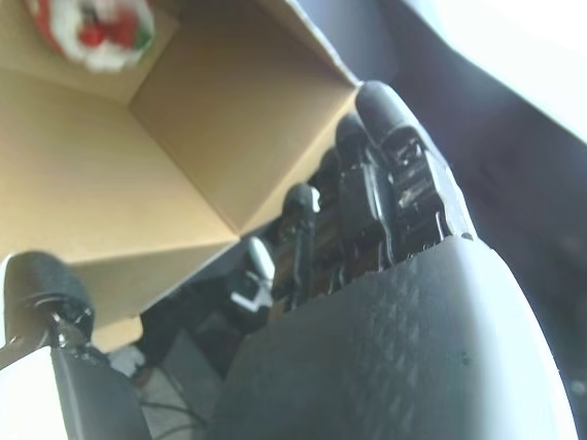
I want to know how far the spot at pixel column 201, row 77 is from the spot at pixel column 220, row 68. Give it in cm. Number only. 2.1
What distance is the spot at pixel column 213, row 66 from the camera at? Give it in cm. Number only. 29.0
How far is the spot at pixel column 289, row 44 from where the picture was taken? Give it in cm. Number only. 25.5
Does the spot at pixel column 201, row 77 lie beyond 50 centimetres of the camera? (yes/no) no
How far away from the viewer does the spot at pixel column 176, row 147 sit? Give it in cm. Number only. 30.3
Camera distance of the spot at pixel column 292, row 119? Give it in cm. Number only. 25.3
